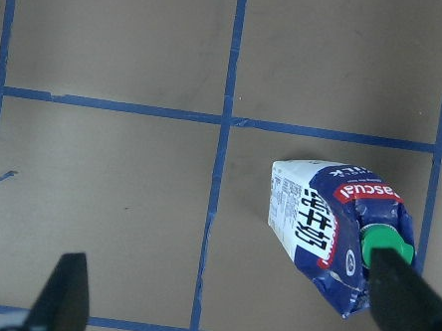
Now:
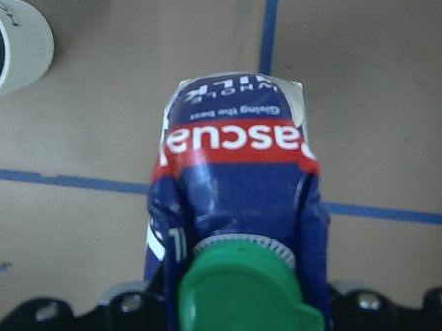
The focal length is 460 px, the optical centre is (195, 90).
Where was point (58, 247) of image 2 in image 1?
[60, 157]
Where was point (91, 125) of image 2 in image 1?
[97, 53]
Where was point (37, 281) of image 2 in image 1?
[39, 189]
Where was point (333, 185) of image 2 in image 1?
[291, 110]
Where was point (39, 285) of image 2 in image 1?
[40, 192]
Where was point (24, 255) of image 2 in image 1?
[30, 165]
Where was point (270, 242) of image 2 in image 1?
moved
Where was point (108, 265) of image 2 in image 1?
[102, 175]
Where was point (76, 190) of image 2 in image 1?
[80, 108]
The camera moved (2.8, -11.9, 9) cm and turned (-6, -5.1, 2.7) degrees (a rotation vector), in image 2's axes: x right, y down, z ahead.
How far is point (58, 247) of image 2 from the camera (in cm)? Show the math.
In image 1: (60, 157)
Lens distortion: small
Without the rotation = (60, 157) rotated by (6, 5.1, -2.7) degrees = (107, 113)
Parallax in y = 113 − 247 = -134 px
Pixels from centre = 113 − 90 = 23 px
Depth = (focal length × move down − pixels from centre × move ahead) / parallax = (460 × (-11.9) − 23 × 9) / (-134) = (-5474 − 207) / (-134) = -5681 / (-134) = 42.4 cm
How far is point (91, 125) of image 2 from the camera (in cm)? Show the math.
In image 1: (97, 53)
Lens distortion: small
Without the rotation = (97, 53) rotated by (6, 5.1, -2.7) degrees = (135, 9)
Parallax in y = 9 − 125 = -116 px
Pixels from centre = 9 − 90 = -81 px
Depth = (focal length × move down − pixels from centre × move ahead) / parallax = (460 × (-11.9) − (-81) × 9) / (-116) = (-5474 − (-729)) / (-116) = -4745 / (-116) = 40.9 cm
